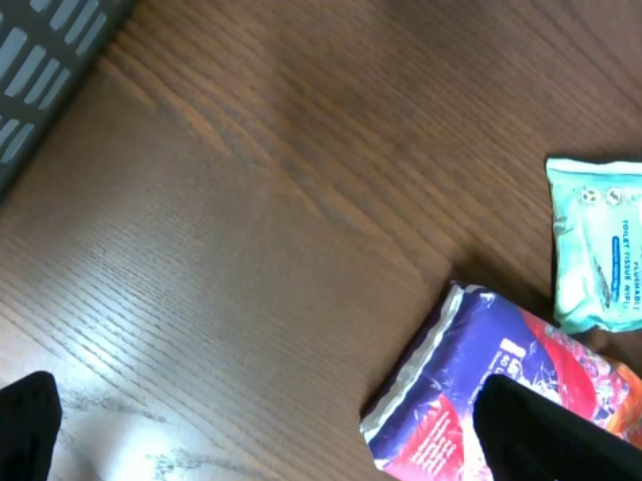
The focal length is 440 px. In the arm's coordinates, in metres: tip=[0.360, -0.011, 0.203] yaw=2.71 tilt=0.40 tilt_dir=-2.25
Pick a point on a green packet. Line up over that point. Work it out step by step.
Green packet: pixel (614, 196)
Going straight down, the gripper lands at: (230, 270)
Gap right in the image ~ 0.265 m
Gap up in the image ~ 0.056 m
Image right, in the arm's axes = (cos(yaw), sin(yaw)) = (cos(2.71), sin(2.71)) = (-0.908, 0.418)
Image up, in the arm's axes = (-sin(yaw), cos(yaw)) = (-0.418, -0.908)
Move = gap right * image right + gap up * image up = 0.265 * (-0.908, 0.418) + 0.056 * (-0.418, -0.908) = (-0.264, 0.060) m
New position = tip + move = (0.360, -0.011) + (-0.264, 0.060) = (0.096, 0.049) m
Distance to move = sqrt((-0.264)**2 + 0.060**2) = 0.271 m
Lined up to begin with (within 0.02 m)? 0.271 >= 0.02, so no
